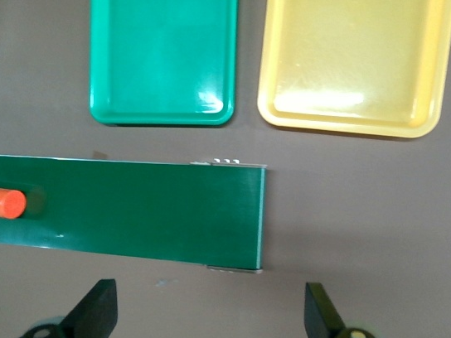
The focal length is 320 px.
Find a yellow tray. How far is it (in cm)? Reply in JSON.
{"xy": [357, 41], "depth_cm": 49.6}
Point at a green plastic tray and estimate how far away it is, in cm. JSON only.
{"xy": [163, 27], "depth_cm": 54.8}
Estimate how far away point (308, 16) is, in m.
0.51
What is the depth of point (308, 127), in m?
0.49
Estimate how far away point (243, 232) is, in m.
0.47
